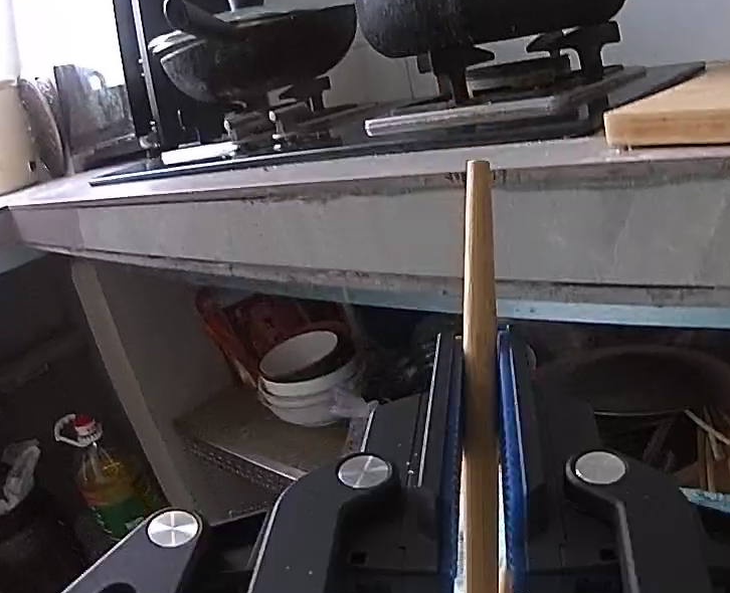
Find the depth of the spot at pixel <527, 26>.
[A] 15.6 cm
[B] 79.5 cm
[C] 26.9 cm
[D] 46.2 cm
[D]
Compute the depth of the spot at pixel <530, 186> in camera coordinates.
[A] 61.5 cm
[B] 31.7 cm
[B]
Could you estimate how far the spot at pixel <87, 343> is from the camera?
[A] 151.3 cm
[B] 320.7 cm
[A]
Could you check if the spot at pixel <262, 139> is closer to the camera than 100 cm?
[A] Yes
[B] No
[A]
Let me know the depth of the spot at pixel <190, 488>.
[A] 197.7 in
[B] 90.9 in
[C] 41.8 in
[C]
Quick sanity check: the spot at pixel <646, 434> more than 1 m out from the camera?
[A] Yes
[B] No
[B]
